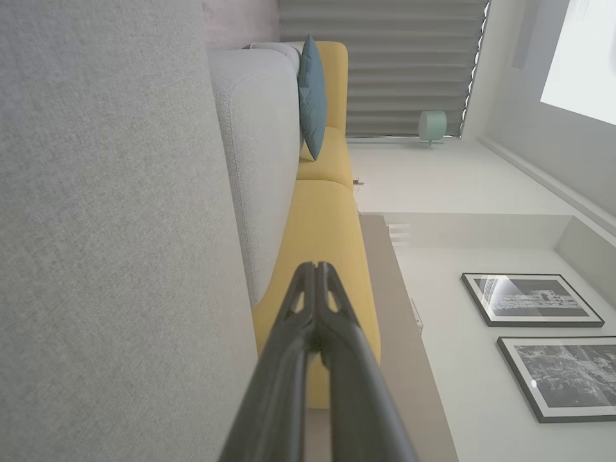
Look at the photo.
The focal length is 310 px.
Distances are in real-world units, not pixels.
pixel (392, 51) ↔ pixel (185, 257) distance:
3.7 metres
pixel (425, 29) observed depth:
3.2 metres
pixel (577, 421) camera range:
1.1 metres
pixel (553, 41) depth estimate:
2.6 metres
pixel (545, 332) depth from viewpoint:
1.5 metres
camera proximity pixel (392, 51) vs pixel (185, 257):
Pixel (185, 257)
point-to-point distance pixel (425, 29)–pixel (577, 421):
3.5 metres
